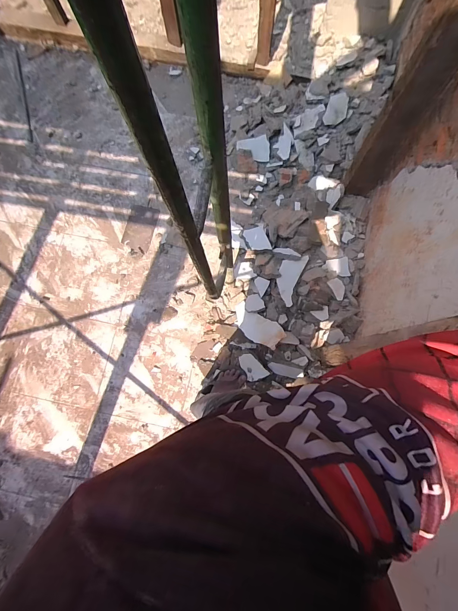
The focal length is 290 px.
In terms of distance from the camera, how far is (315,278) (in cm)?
130.5

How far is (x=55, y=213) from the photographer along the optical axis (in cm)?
150.1

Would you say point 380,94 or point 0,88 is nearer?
point 380,94

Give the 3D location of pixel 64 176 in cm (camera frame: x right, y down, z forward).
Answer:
(-85.1, -66.7, 151.1)

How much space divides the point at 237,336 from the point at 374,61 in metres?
1.494

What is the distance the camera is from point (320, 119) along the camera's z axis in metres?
1.451

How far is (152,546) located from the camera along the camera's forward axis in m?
0.103

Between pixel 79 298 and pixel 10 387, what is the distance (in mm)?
477

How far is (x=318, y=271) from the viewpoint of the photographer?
131.2cm

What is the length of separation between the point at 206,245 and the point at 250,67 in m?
0.975

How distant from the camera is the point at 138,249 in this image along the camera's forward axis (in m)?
1.450

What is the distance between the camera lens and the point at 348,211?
1.364 meters

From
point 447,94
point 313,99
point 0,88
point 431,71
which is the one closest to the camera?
point 431,71

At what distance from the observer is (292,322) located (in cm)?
128.5

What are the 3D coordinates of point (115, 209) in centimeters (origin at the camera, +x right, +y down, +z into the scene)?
(-57.3, -48.2, 147.7)

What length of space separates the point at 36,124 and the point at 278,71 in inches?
51.83

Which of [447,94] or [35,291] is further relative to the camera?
[35,291]

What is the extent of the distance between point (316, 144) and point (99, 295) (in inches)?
50.89

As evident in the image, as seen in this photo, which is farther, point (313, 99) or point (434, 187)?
point (313, 99)

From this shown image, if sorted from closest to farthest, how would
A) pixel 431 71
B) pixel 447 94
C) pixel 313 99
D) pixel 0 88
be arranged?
pixel 431 71 → pixel 447 94 → pixel 313 99 → pixel 0 88

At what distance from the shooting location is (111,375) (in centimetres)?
132.6

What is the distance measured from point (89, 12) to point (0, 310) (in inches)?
61.57

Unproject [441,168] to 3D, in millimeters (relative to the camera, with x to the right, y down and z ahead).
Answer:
(619, -400, 854)
